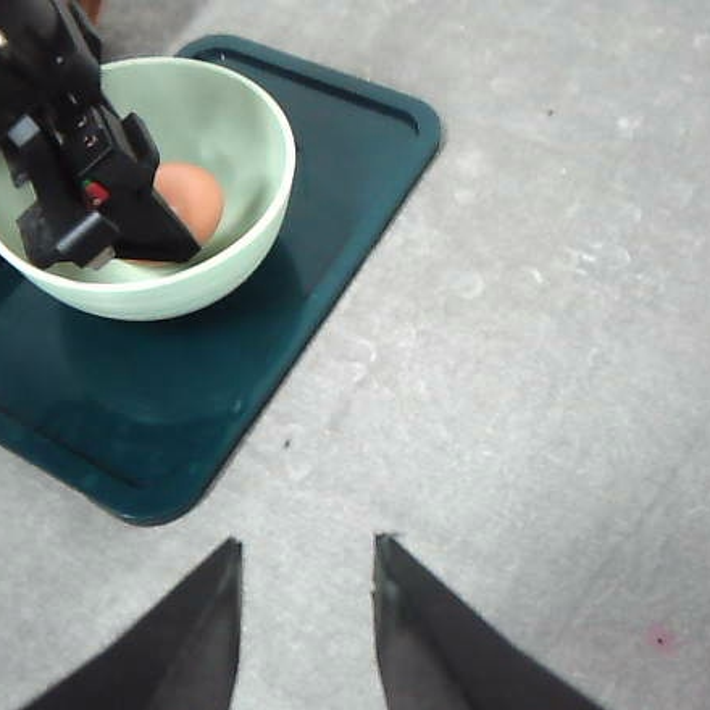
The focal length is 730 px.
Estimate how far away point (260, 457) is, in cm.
30.8
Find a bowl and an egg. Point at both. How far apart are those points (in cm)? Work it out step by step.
Bowl: pixel (238, 139), depth: about 34.1 cm
Egg: pixel (187, 200), depth: about 32.9 cm
Offset across the image: about 3.8 cm
Depth offset = 34.1 - 32.9 = 1.2 cm
Straight-line distance = sqrt(offset across the image^2 + depth offset^2) = sqrt(3.8^2 + 1.2^2) = 4.0 cm
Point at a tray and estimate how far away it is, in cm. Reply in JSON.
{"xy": [170, 375], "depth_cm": 32.4}
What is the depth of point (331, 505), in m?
0.296
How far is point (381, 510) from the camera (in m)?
0.295
